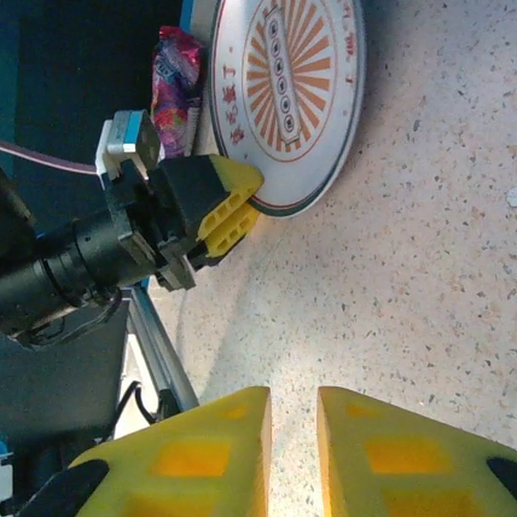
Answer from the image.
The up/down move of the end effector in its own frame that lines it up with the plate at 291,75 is 1.2 inches up.
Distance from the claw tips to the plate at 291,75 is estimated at 10.0 inches.
